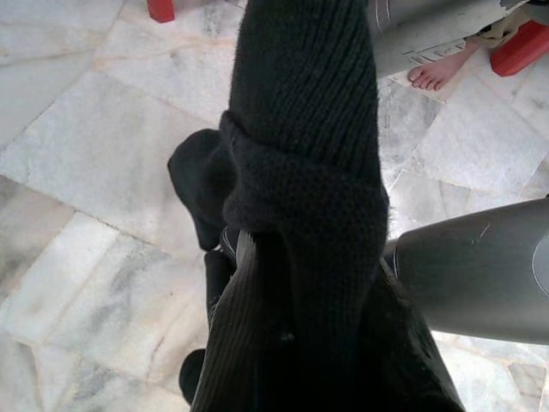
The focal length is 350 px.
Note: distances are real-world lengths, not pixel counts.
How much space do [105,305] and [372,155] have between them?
0.808 m

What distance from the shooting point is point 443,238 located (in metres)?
0.238

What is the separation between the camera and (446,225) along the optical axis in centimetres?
24.6

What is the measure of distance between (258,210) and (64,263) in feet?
2.692

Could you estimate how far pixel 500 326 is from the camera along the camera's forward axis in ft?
0.683

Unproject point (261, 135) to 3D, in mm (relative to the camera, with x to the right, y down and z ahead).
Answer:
(-3, -13, 61)

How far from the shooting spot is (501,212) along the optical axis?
0.715 ft

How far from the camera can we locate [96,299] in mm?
737

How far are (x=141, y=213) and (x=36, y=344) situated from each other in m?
0.343

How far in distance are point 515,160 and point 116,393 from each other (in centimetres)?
108.4

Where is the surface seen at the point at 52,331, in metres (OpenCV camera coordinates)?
(-0.468, 0.260, 0.725)

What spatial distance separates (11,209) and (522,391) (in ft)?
4.048

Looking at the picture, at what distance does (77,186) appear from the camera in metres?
0.760

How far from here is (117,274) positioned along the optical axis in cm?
74.5

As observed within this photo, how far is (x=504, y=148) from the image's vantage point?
87.3cm

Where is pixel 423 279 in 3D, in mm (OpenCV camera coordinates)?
(103, 50, 240)

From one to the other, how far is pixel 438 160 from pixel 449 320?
27.96 inches

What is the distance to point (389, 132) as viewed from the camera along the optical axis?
852mm
